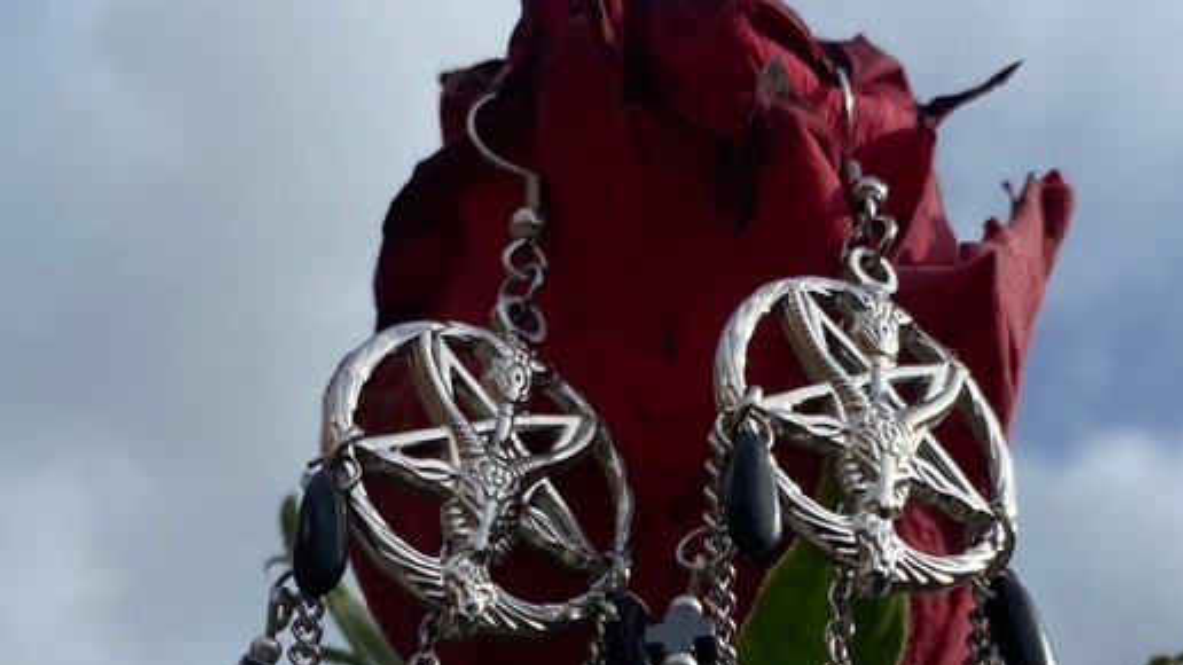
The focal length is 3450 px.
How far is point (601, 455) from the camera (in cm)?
35.6
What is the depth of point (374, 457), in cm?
35.2
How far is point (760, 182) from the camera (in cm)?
34.5
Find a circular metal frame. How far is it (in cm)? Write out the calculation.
Position in the image: (478, 475)
Opposite edges: (381, 333), (578, 620)
Span in the image = √((578 − 381)² + (620 − 333)²) = 348 px
Real span ≈ 3.6 cm
Distance from the camera = focal length × real span ÷ span in the image = 3450 × 3.6 ÷ 348 = 35.7 cm
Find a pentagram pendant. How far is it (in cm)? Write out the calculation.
Position in the image: (872, 432)
Opposite edges: (764, 287), (980, 576)
Span in the image = √((980 − 764)² + (576 − 287)²) = 361 px
Real span ≈ 3.7 cm
Distance from the camera = focal length × real span ÷ span in the image = 3450 × 3.7 ÷ 361 = 35.4 cm
